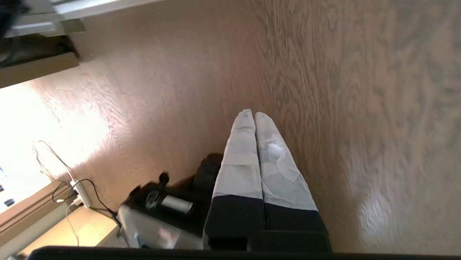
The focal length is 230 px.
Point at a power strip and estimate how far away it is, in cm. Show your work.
Pixel: (79, 189)
Opposite edges: (73, 179), (90, 206)
Span in the image = √((90 − 73)² + (206 − 179)²) = 32 px
True span ≈ 19.5 cm
Depth = focal length × true span / span in the image = 230 × 19.5 / 32 = 140.2 cm
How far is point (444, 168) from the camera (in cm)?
38.1
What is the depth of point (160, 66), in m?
0.563
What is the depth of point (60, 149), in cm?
116.2
